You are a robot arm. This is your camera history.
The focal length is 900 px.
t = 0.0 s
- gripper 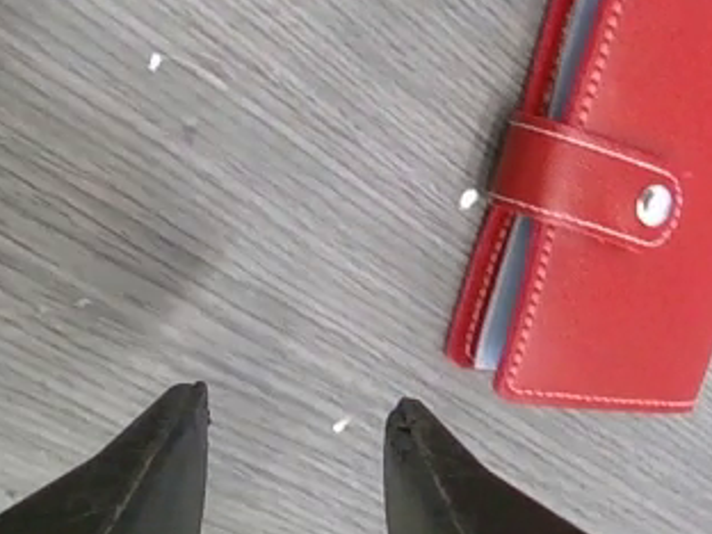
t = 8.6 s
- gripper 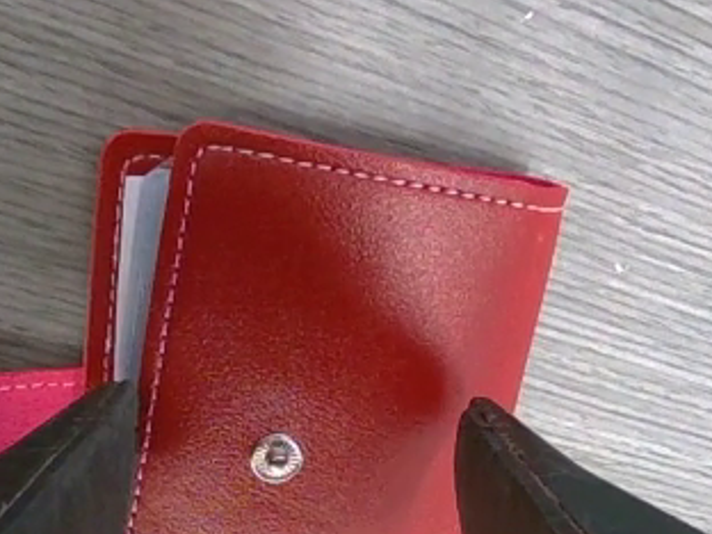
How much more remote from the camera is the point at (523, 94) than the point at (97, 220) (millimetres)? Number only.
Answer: 22
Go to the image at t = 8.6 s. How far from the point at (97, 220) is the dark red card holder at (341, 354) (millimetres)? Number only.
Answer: 46
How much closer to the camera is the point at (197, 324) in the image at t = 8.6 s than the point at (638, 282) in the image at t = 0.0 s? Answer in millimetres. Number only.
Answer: 75
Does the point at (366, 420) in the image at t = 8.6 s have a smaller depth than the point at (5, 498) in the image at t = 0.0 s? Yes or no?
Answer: yes
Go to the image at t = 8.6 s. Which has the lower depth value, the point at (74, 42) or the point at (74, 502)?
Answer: point at (74, 502)
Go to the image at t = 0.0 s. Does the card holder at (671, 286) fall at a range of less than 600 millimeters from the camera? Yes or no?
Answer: yes
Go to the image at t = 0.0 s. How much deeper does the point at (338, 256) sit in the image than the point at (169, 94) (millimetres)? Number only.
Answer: 27
